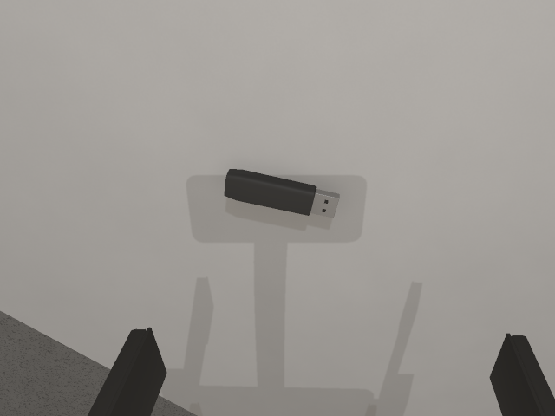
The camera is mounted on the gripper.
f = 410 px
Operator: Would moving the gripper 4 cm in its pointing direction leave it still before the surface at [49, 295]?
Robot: Yes
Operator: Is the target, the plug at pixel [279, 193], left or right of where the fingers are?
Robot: Left
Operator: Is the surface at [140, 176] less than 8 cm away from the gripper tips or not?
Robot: No
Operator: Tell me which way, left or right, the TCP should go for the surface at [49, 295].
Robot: Left
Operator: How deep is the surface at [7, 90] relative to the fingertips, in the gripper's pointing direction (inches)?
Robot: 3.7 in
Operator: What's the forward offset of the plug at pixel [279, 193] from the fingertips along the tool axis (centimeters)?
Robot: 8.3 cm
